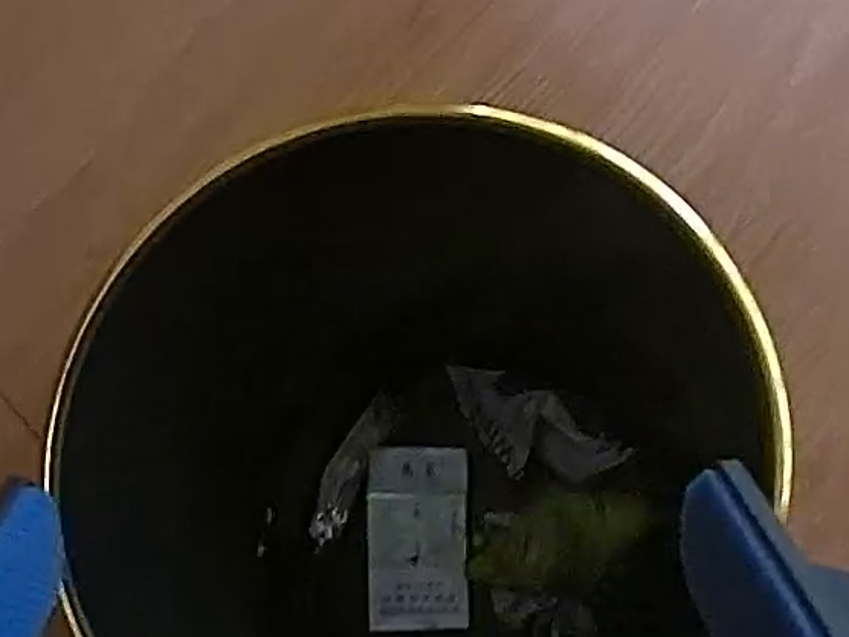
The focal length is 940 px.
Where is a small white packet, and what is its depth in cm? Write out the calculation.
Position in the image: (419, 544)
Endpoints: (365, 541), (466, 539)
Span in pixels = sqrt((466 - 365)**2 + (541 - 539)**2) = 101 px
Real span ~ 5.3 cm
Distance from the camera = focal length * real span / span in pixels = 940 * 5.3 / 101 = 49.3 cm
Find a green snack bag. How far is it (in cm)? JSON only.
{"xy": [564, 536], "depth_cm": 44.8}
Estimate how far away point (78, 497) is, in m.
0.300
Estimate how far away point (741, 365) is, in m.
0.274
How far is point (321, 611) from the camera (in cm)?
47.3
